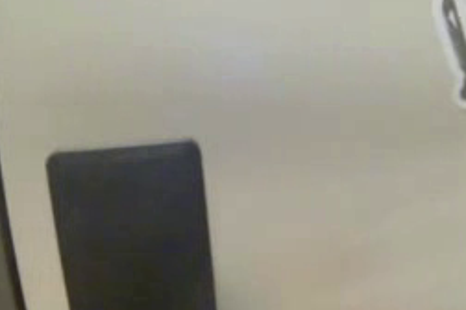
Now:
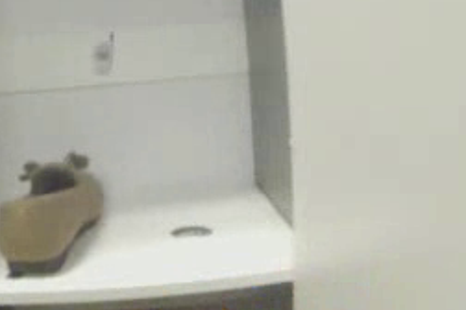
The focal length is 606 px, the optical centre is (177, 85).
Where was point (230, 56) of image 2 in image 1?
out of view
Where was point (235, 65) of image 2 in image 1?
out of view
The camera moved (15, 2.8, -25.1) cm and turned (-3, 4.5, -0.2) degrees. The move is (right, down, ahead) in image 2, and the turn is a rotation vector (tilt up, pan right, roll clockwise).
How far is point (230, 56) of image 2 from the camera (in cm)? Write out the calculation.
In image 1: out of view, so can't triangulate
Estimated depth ≈ 75.5 cm
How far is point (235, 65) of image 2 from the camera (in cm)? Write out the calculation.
In image 1: out of view, so can't triangulate
Estimated depth ≈ 75.7 cm
